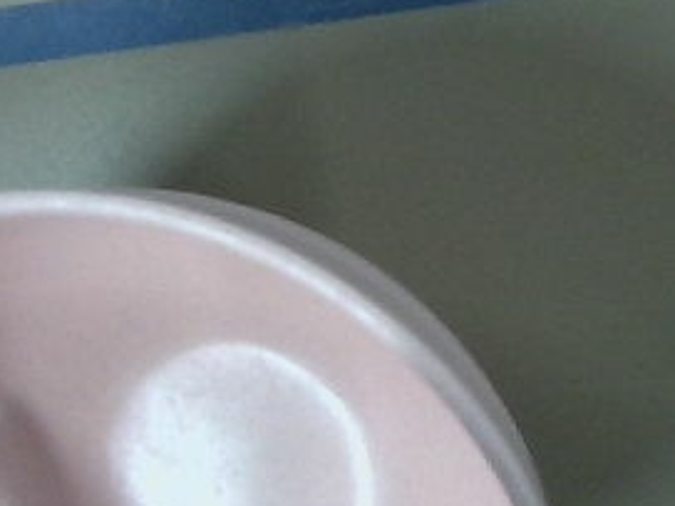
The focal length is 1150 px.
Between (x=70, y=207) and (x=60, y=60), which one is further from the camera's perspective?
(x=60, y=60)

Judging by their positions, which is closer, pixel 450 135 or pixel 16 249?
pixel 16 249

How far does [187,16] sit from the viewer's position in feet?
0.633

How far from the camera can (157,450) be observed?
0.200 meters

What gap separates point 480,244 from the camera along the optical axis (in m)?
0.191

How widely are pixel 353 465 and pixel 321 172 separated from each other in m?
0.049

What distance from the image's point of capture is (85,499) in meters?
0.203

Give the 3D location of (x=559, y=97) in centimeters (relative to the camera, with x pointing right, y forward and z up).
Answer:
(3.5, 18.0, 2.5)

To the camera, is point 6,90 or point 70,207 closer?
point 70,207

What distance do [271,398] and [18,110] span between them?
0.067m

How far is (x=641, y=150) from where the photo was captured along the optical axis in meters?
0.179

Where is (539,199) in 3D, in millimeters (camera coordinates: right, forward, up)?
(33, 186, 9)

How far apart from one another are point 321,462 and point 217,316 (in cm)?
3.1

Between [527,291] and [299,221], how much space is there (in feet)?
0.133

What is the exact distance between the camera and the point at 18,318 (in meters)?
0.182

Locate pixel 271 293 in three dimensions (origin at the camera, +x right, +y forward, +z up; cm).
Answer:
(-1.0, 18.0, -0.6)

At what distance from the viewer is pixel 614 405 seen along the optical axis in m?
0.192

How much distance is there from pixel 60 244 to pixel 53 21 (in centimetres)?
5.1

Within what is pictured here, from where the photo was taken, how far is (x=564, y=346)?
19.2 centimetres

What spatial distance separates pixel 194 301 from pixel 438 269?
40 millimetres

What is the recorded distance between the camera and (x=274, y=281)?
176 mm
